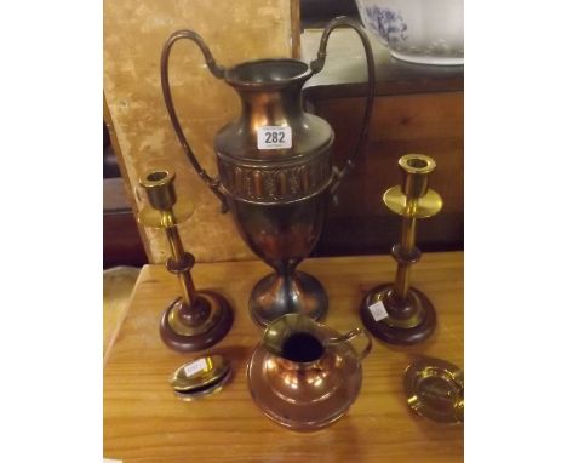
### How far is it from the brass candlestick @ (399,297) over to the urn foot @ (287,297) in cm? Answer in a sentence.
In the real scene, the brass candlestick @ (399,297) and the urn foot @ (287,297) are separated by 13.0 centimetres, point to point.

### The brass candlestick @ (399,297) is how far from the camera in cm? Answer in a sentence.
The camera's distance to the brass candlestick @ (399,297) comes out to 77.3 centimetres.

### How far back from the lens is the spot at (328,97) in cm? Answer in a sentence.
The z-distance from the camera to the spot at (328,97) is 78.4 centimetres.

### The urn foot @ (287,297): more than 200 centimetres from the lens or not? Reply YES or NO.
NO.

### How far back from the lens is the spot at (349,211) in cm? Answer in a sentence.
The spot at (349,211) sits 88.6 centimetres from the camera.

### How far does the camera sit from the spot at (158,272) in cm? Answer in a sentence.
The range from the camera to the spot at (158,272) is 89.3 centimetres.

### From where this photo was taken, how far away is the spot at (288,136) in cm? Answer in a sentence.
From the viewpoint of this photo, the spot at (288,136) is 64.7 centimetres away.

